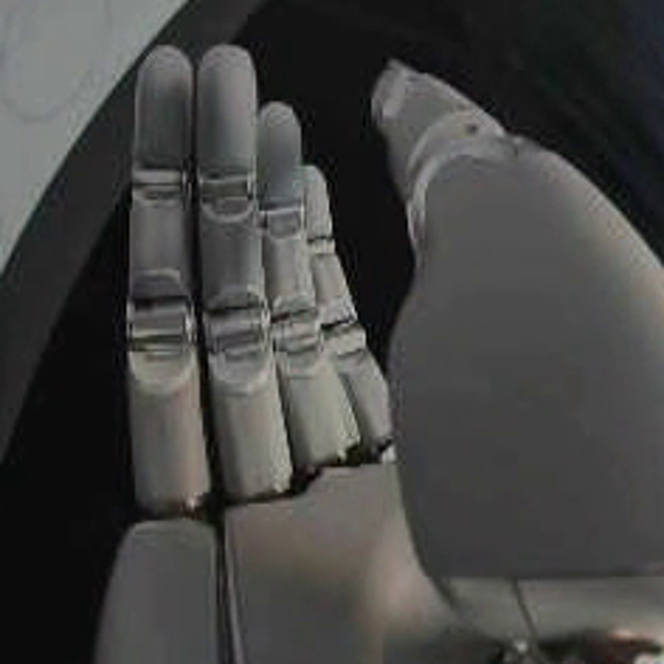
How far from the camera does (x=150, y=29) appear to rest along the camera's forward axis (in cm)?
19.3

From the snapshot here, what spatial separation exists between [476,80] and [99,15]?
883mm

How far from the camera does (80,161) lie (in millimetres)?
205

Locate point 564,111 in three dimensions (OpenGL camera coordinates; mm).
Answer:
(635, 481, -834)

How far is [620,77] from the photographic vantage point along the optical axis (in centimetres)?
91.2

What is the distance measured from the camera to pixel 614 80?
35.52 inches

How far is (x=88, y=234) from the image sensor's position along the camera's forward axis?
258 mm

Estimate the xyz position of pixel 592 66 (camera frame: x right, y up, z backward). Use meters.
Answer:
(0.825, 0.673, -0.888)

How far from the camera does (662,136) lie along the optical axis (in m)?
0.919

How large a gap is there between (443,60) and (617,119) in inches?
25.30

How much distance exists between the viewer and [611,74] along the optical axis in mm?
903

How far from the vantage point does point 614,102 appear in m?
0.887

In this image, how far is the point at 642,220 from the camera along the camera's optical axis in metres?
0.832

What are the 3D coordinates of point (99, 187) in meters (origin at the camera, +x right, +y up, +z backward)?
(-0.169, 0.073, -0.242)
